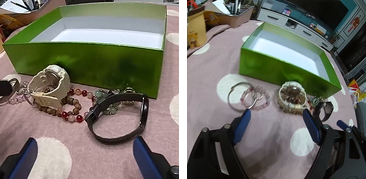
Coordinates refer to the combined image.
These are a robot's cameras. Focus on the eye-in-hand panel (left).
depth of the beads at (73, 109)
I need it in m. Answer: The depth is 0.203 m.
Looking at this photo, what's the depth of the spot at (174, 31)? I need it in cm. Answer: It's 32.6 cm away.
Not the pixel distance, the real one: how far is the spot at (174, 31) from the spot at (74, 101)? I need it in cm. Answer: Somewhere around 30.1 cm.
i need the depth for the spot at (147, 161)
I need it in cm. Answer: 8.4 cm from the camera.
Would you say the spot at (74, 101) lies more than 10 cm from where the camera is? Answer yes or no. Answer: Yes
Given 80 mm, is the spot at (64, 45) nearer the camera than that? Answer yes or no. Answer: No
